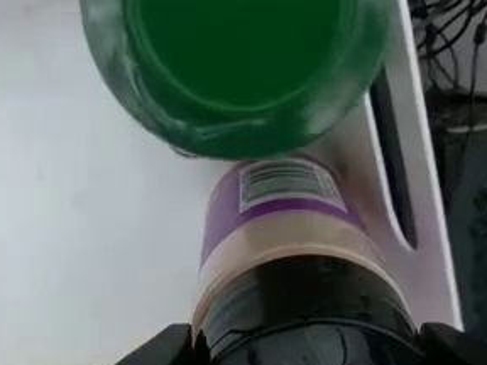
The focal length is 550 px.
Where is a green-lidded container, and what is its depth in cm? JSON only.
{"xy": [237, 29], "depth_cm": 7.5}
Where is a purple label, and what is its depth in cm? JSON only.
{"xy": [274, 186], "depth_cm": 13.2}
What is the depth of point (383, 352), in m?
0.086
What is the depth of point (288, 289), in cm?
9.0
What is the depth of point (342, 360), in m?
0.085
